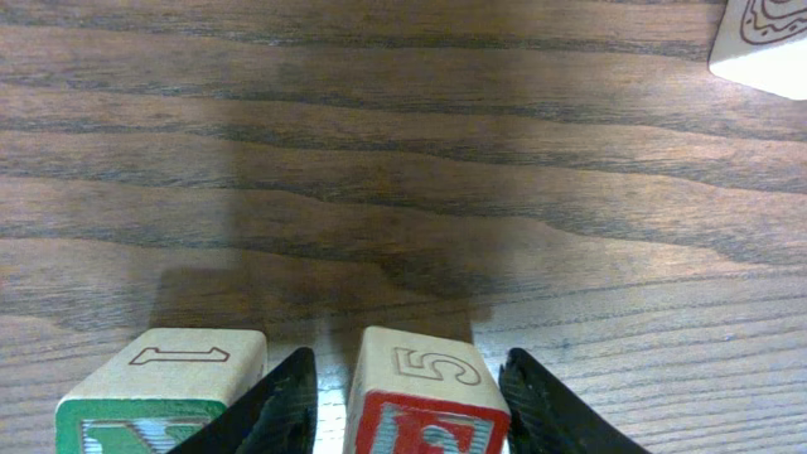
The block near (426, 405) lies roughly 2 cm from the fingertips.
